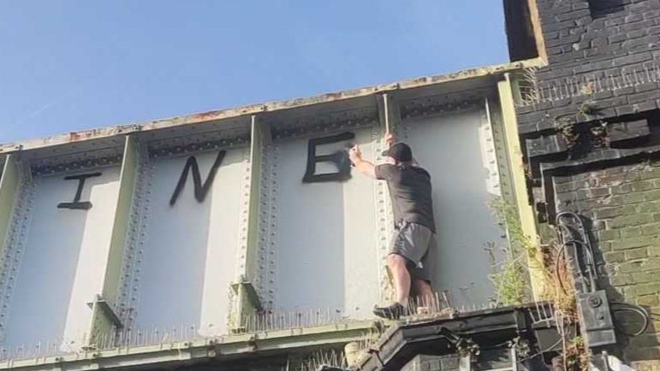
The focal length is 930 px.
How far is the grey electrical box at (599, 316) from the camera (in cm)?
642.2
